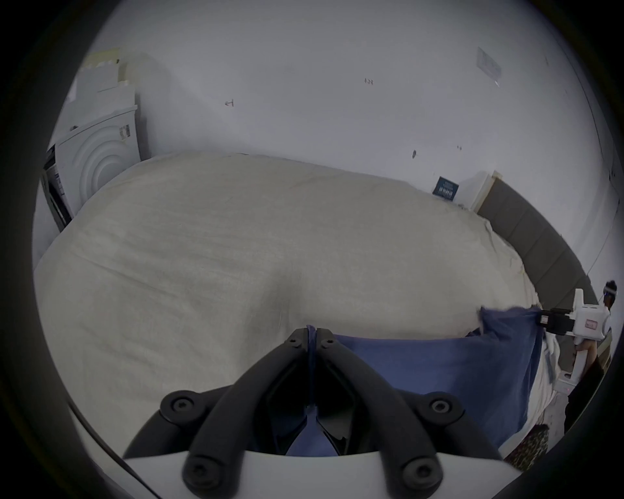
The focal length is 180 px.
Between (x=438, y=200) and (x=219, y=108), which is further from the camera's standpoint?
(x=438, y=200)

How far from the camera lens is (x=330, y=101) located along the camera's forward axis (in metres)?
0.668

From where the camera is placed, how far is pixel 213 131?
0.754 m

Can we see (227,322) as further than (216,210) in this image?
No

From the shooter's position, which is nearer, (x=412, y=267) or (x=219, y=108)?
(x=412, y=267)

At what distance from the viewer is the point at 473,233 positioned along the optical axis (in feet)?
2.045

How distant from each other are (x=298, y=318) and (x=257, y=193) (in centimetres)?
37.7

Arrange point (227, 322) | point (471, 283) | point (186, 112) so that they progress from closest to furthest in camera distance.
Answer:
point (227, 322)
point (471, 283)
point (186, 112)

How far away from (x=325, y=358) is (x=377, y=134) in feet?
3.187

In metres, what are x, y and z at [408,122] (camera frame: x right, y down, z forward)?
(0.476, -0.634, 0.693)

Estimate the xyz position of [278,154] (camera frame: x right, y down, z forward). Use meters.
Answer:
(-0.177, -0.491, 0.853)

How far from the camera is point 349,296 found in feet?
1.005

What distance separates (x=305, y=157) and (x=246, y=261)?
29.05 inches

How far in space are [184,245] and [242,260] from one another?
0.134m

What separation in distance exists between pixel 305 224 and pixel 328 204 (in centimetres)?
13.3

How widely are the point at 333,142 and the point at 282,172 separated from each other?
0.361 metres

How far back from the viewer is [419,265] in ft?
1.307

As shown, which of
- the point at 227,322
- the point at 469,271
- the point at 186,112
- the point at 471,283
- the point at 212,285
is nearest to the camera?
the point at 227,322

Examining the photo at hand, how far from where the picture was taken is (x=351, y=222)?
0.471 meters

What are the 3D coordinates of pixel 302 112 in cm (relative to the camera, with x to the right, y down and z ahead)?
(-4.8, -64.7, 70.9)

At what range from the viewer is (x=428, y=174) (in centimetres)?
86.1

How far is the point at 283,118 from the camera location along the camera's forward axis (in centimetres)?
72.9

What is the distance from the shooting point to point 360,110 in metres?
0.684
